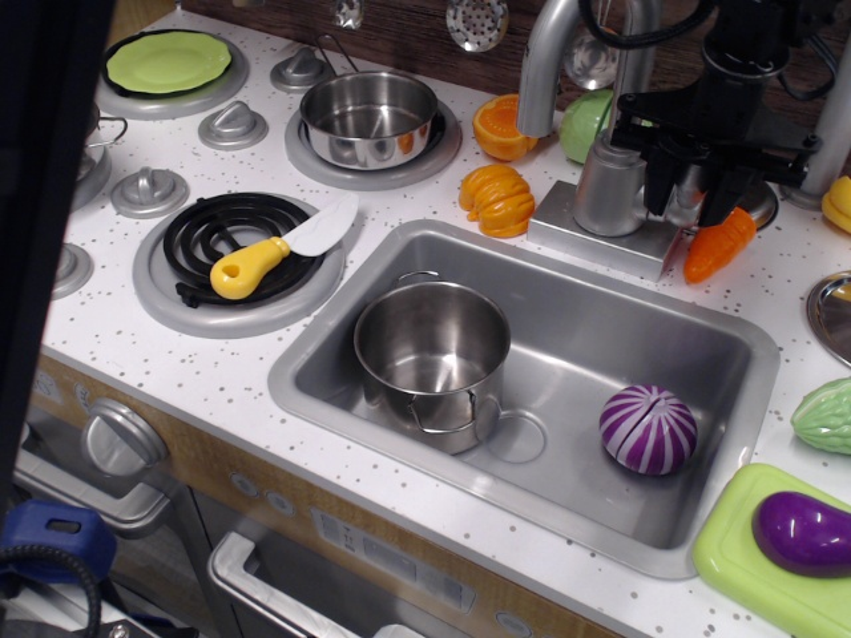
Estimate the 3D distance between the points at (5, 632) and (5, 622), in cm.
0.3
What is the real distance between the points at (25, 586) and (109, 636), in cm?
3.7
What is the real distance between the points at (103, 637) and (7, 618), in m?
0.034
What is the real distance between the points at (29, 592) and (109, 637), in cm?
3.4
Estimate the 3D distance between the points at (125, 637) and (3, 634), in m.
0.040
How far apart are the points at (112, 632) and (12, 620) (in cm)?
3.4
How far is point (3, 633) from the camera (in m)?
0.263
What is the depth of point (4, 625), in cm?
26.4
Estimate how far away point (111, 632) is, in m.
0.263
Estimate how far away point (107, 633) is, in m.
0.263
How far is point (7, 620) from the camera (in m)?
0.266
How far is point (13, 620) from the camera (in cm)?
26.6
